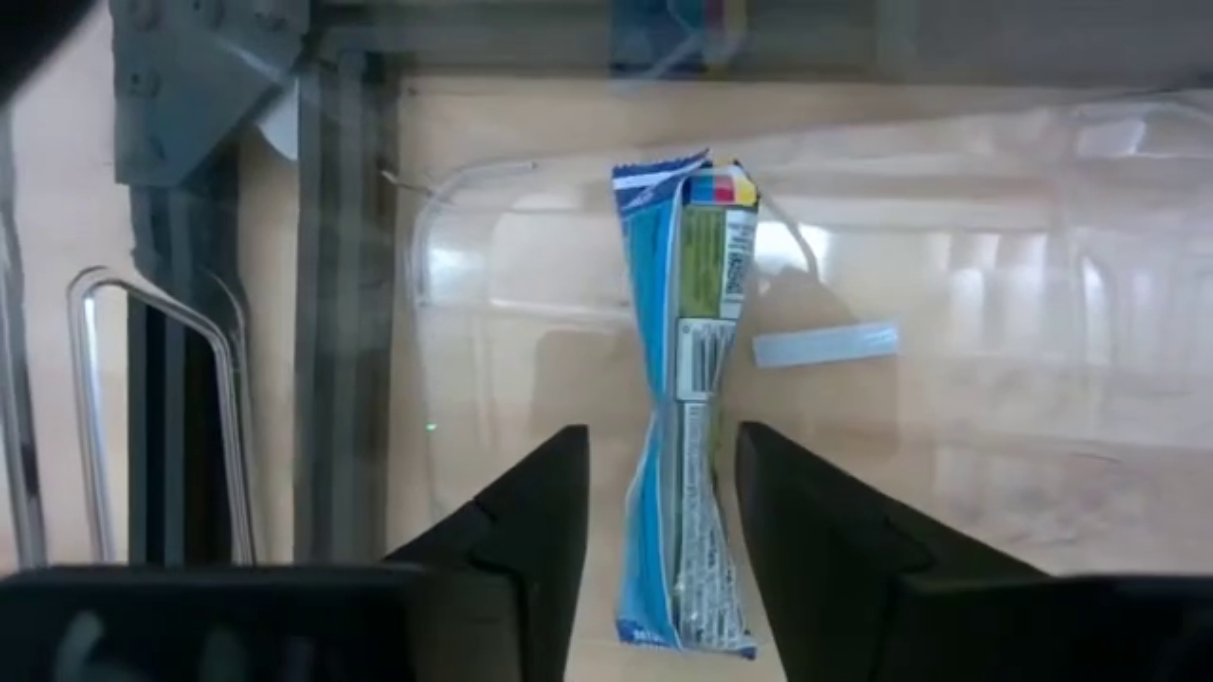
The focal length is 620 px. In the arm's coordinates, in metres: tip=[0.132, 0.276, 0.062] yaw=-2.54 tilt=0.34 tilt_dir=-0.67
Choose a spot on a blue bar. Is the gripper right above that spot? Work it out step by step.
Blue bar: at (685, 410)
Going straight down, the gripper lands at: (670, 425)
Offset right in the picture ≈ 0.003 m
Offset up in the picture ≈ 0.003 m
Picture right, in the arm's axes = (cos(yaw), sin(yaw)) = (cos(-2.54), sin(-2.54)) = (-0.824, -0.566)
Picture up, in the arm's axes = (-sin(yaw), cos(yaw)) = (0.566, -0.824)
Move = offset right × picture right + offset up × picture up = 0.003 × (-0.824, -0.566) + 0.003 × (0.566, -0.824) = (-0.001, -0.004) m
Goal = tip + move = (0.132, 0.276) + (-0.001, -0.004) = (0.131, 0.272) m
Length of the move = √((-0.001)² + (-0.004)²) = 0.004 m
Lined up (within 0.02 m)? 0.004 < 0.02, so yes
